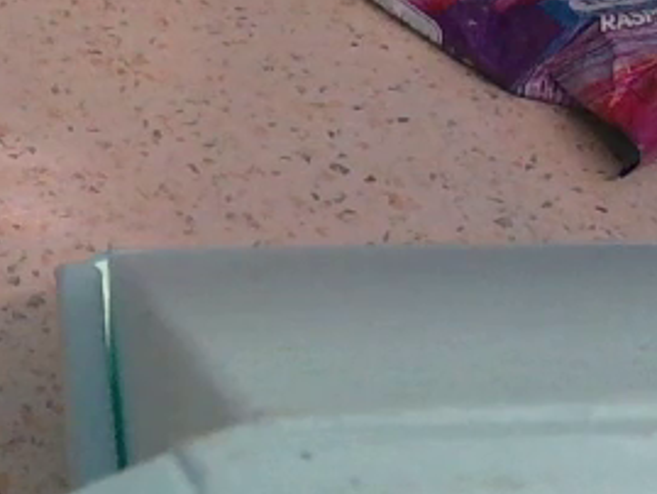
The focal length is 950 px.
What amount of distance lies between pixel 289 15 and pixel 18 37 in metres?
0.078

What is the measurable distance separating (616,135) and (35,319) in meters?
0.164

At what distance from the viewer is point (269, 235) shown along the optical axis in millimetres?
212

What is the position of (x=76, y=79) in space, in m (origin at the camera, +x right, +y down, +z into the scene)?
(-0.063, -0.042, 0.236)

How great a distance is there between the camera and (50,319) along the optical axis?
183mm

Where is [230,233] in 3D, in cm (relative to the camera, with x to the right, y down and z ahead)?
(-2.2, -0.3, 21.0)

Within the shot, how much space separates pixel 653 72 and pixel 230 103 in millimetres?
102

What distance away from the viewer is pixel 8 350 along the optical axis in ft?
0.575

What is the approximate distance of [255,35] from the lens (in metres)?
0.266

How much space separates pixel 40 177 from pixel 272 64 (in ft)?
0.251

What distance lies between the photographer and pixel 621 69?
0.252m

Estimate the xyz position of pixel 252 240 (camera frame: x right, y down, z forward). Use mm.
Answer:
(-17, -1, 210)

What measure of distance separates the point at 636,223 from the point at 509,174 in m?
0.032

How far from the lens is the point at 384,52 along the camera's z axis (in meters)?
0.274

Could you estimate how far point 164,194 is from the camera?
21.5cm

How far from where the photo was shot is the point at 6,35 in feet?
0.793

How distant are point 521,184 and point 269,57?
0.240 feet

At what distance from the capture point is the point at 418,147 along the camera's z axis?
0.248 meters
